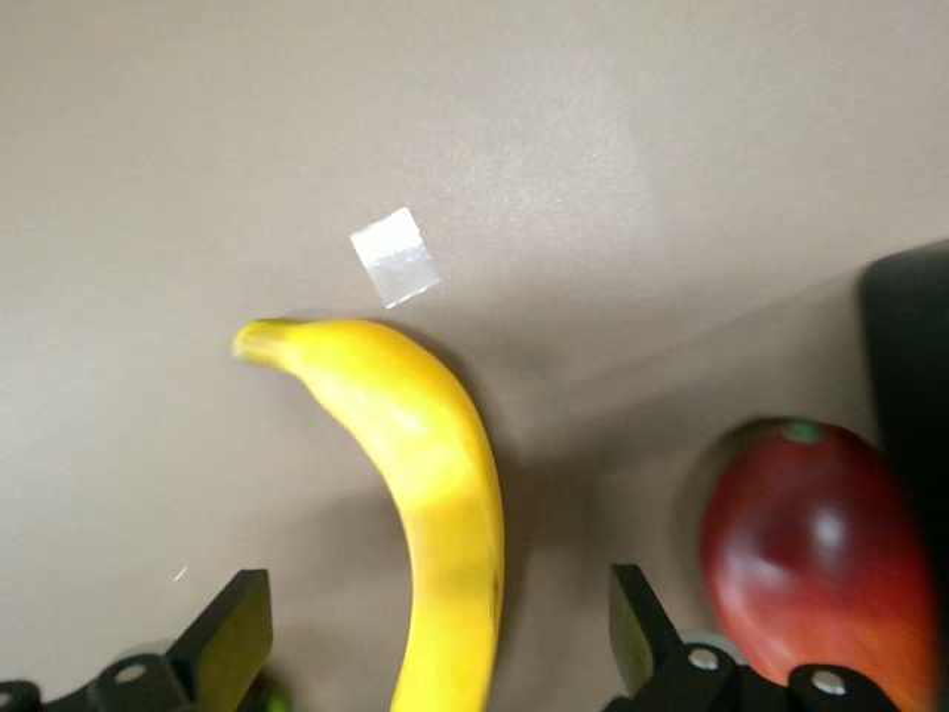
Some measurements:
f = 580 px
(1) distance gripper fingertips→the banana at column 432, row 488? Measure in centimeters. Digits only.
Solution: 3.1
